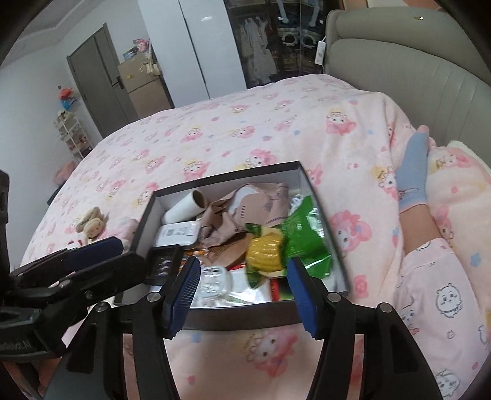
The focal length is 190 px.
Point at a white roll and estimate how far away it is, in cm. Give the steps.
Location: (184, 210)
Edge pixels: (171, 223), (204, 196)
Apparent size = sqrt((204 - 171)^2 + (223 - 196)^2) = 43 px
Real size ≈ 8.4 cm
Distance from the camera = focal length * real size / apparent size = 190 * 8.4 / 43 = 37.1 cm
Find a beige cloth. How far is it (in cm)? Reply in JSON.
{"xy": [245, 210], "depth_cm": 30.8}
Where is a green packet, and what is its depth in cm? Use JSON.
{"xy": [304, 234], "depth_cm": 22.0}
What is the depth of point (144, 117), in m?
1.785
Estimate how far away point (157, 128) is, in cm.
87.6
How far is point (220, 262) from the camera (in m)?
0.277
